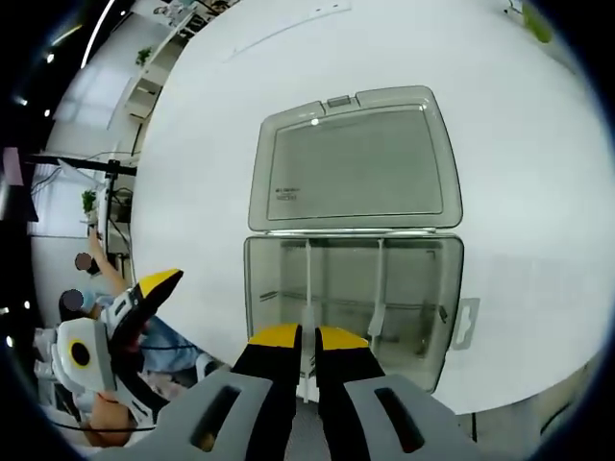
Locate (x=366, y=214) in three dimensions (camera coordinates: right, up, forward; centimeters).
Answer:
(4.0, 1.4, 13.6)

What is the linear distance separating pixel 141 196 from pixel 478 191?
69.1 cm

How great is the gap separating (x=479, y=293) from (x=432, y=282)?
1.79 inches

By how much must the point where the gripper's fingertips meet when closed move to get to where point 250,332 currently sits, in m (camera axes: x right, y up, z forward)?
(-0.055, -0.024, 0.035)

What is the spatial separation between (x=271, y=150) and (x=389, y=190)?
0.112 metres

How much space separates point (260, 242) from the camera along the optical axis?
167mm

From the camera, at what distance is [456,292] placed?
9.2 cm

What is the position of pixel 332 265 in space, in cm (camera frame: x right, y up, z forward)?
(2.1, -2.6, 17.4)

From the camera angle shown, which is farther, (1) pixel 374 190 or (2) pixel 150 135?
(2) pixel 150 135

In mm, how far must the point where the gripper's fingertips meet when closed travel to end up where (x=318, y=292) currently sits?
55

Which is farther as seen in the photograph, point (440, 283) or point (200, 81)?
point (200, 81)

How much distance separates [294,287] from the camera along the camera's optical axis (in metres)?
0.190

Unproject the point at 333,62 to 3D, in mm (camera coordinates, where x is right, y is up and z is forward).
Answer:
(31, 206, 177)

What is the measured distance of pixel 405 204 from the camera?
0.124m

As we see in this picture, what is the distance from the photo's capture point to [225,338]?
9.54 inches

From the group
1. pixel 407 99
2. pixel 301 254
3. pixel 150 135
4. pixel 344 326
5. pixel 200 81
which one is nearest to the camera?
pixel 407 99

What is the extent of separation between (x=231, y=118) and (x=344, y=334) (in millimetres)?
302

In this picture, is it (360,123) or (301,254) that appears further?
(301,254)

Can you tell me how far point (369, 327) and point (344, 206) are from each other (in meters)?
0.104

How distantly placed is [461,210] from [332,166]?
3.96 inches

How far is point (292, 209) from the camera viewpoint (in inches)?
6.35

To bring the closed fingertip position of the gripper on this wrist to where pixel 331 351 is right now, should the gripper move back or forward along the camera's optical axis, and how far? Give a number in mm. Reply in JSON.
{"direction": "back", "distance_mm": 46}

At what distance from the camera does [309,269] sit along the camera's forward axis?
0.597 feet

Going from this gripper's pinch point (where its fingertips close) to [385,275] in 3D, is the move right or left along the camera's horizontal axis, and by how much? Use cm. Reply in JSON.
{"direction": "right", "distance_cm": 5.8}

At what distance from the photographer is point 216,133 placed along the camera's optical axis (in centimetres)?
26.3

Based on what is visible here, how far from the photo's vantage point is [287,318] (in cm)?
19.3

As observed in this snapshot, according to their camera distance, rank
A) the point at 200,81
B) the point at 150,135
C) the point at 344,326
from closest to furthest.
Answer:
the point at 344,326
the point at 200,81
the point at 150,135
